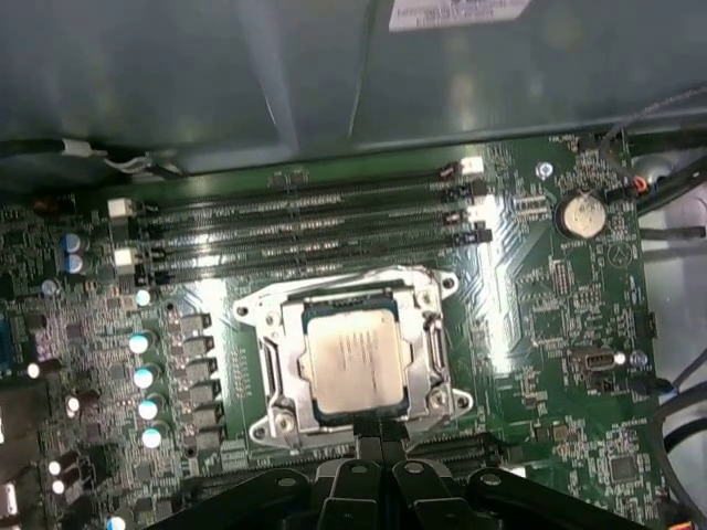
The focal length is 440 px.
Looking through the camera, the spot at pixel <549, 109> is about 173 millimeters away.
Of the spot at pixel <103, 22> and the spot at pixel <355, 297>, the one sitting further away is the spot at pixel <355, 297>.
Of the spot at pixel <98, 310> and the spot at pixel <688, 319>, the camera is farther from the spot at pixel <688, 319>.
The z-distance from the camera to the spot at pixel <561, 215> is 202 millimeters.
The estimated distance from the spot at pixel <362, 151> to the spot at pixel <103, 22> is 122 millimeters.
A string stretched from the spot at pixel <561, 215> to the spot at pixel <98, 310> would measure 216 millimeters.
